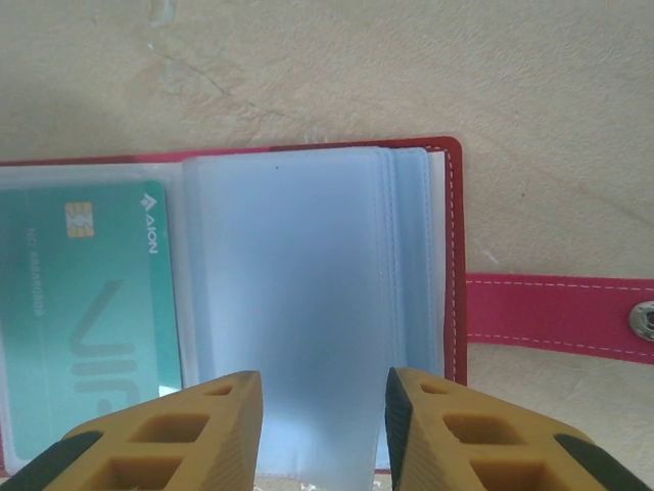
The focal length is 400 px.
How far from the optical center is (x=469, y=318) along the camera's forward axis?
125 mm

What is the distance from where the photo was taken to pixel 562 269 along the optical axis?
123 millimetres

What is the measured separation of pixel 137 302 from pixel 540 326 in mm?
125

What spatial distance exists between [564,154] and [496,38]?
0.134 ft

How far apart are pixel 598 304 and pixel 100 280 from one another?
0.154 meters

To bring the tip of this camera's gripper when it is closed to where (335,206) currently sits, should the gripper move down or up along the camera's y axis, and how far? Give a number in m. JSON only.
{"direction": "up", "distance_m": 0.044}

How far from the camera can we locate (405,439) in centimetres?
7.9

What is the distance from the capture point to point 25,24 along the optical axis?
13.1 centimetres

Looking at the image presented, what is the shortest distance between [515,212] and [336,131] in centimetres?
6.0

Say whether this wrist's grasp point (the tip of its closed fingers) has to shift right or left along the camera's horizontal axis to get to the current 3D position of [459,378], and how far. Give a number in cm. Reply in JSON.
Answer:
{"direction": "right", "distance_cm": 4.2}

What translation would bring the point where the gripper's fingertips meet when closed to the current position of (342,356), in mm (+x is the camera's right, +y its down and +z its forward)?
(5, 0, 25)

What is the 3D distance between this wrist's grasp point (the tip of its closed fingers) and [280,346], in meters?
0.030

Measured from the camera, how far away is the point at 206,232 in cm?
12.1

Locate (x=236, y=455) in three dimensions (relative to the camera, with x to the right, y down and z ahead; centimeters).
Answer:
(-1.6, 3.8, 7.2)

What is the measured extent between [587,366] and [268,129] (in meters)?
0.124

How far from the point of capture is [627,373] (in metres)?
0.123

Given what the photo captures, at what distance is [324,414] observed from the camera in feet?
0.396

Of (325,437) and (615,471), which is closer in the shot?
(615,471)

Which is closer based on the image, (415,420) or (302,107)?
(415,420)

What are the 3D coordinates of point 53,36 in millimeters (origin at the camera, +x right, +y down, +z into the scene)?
(-89, -68, 131)

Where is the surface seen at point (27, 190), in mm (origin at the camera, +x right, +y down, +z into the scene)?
(-95, -17, 128)

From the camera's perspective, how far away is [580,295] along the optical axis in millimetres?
122

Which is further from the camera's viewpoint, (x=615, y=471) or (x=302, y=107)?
(x=302, y=107)

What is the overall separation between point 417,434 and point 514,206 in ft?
0.266

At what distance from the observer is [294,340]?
12.0cm
